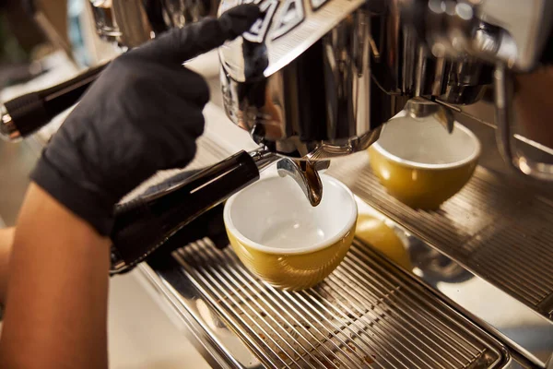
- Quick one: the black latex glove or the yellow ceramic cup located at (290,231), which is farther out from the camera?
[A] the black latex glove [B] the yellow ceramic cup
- B
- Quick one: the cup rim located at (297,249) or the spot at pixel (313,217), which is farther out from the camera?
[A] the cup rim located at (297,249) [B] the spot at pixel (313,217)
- B
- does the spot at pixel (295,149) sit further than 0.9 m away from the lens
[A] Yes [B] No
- B
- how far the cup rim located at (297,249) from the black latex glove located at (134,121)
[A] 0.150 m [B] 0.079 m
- A
